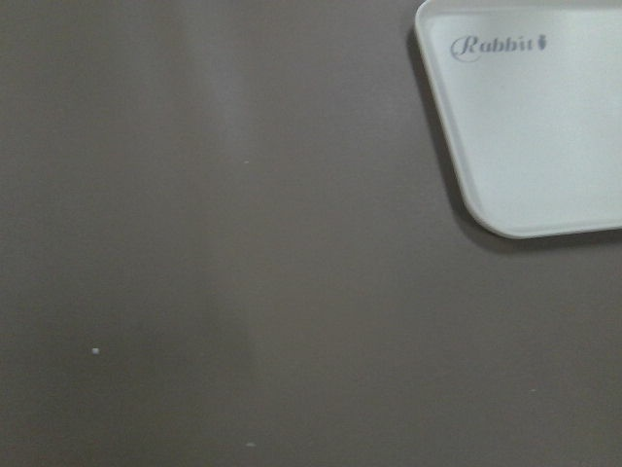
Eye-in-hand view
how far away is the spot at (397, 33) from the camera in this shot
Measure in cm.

About 37.4 cm

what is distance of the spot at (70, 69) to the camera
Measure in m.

About 0.342 m

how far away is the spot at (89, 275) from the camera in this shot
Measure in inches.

About 11.3 in

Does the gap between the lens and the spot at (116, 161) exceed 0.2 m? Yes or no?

Yes

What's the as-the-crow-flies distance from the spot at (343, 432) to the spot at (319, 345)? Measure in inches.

About 2.0 in

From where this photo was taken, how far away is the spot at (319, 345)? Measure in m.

About 0.279 m

